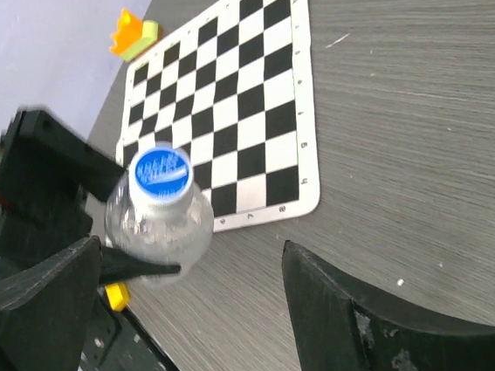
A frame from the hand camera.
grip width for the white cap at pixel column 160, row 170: 3.0 centimeters
